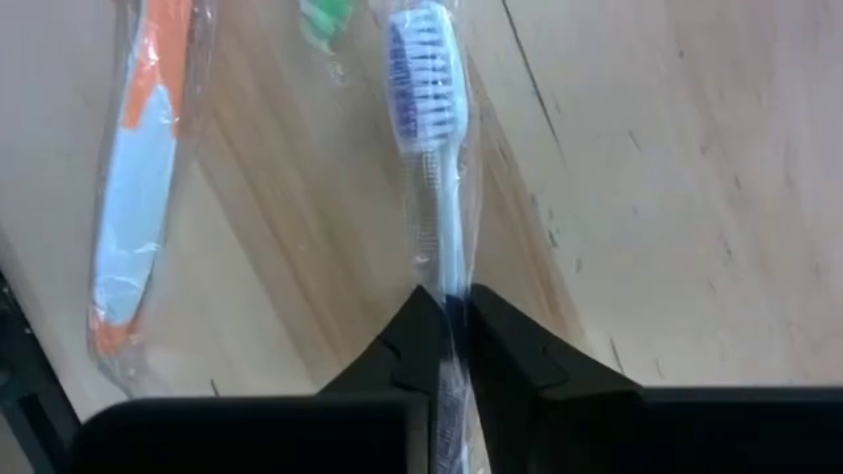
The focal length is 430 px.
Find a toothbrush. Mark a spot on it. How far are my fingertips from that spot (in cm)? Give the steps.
Where the fingertips would meet: pixel (460, 306), depth ≈ 10.9 cm
Toothbrush: pixel (136, 192), depth ≈ 9.3 cm
Ahead = object depth − fingertip depth = 9.3 − 10.9 = -1.6 cm
Right of the fingertips ≈ -7.2 cm
Down from the fingertips ≈ -2.7 cm
Total distance = √(ahead² + right² + down²) = √((-1.6)² + (-7.2)² + (-2.7)²) = 7.9 cm
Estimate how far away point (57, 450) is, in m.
0.104
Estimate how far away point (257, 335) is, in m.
0.100
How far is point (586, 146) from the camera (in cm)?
9.0
